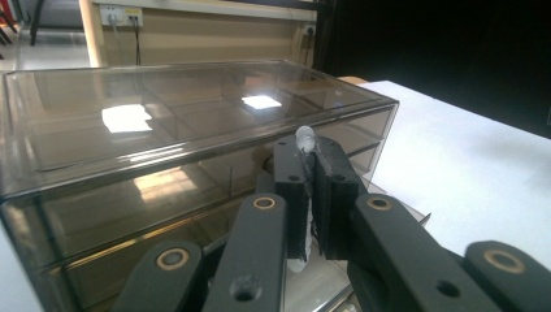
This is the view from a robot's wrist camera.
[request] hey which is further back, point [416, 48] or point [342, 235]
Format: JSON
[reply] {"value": "point [416, 48]"}
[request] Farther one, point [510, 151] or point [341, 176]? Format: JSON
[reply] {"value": "point [510, 151]"}
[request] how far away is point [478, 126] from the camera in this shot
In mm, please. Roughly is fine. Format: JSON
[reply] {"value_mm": 524}
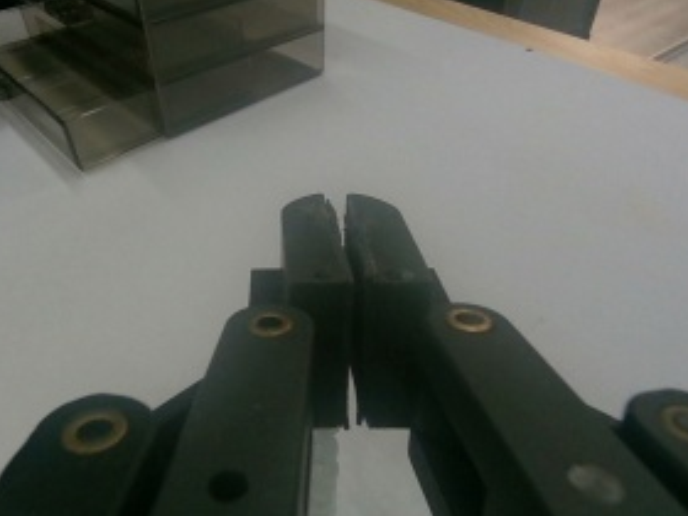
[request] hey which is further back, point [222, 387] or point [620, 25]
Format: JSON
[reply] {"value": "point [620, 25]"}
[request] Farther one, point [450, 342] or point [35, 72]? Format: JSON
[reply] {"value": "point [35, 72]"}
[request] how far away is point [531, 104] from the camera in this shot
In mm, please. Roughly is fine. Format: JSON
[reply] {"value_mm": 356}
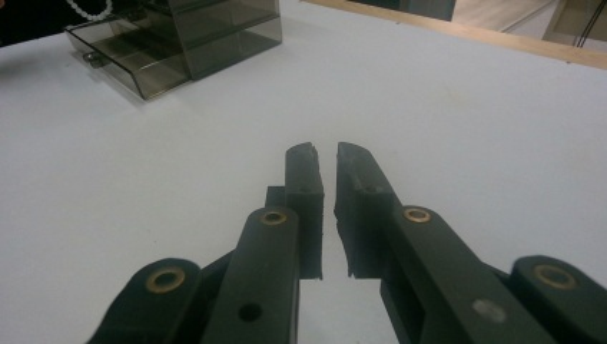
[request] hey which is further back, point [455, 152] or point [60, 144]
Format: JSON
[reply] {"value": "point [60, 144]"}
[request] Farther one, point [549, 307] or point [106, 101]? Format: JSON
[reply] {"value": "point [106, 101]"}
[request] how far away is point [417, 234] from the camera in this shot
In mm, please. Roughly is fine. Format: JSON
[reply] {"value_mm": 66}
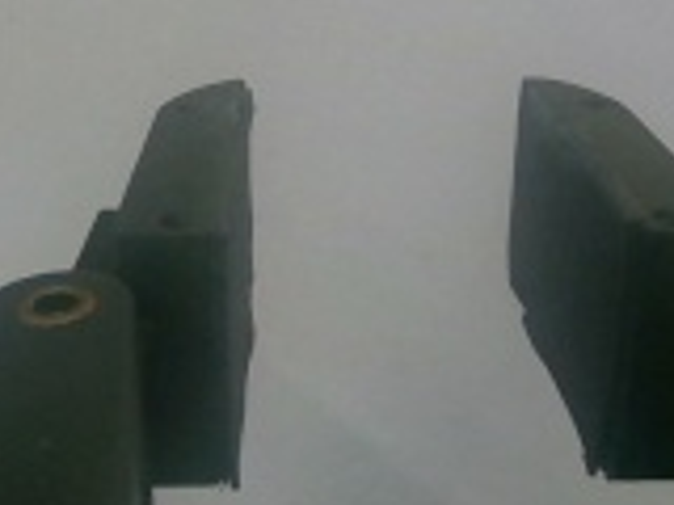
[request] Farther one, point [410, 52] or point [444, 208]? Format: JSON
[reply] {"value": "point [410, 52]"}
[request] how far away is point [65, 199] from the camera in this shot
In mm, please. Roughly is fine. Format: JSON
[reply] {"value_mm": 180}
